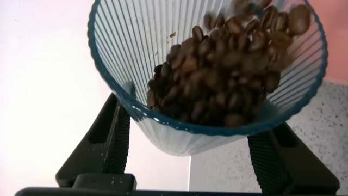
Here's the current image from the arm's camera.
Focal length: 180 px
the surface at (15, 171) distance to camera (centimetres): 44
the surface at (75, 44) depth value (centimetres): 37
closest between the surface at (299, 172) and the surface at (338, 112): surface at (299, 172)
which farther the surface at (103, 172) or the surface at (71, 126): surface at (71, 126)
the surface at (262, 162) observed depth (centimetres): 9
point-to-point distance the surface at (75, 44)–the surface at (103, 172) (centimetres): 37
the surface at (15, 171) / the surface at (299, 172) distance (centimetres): 60
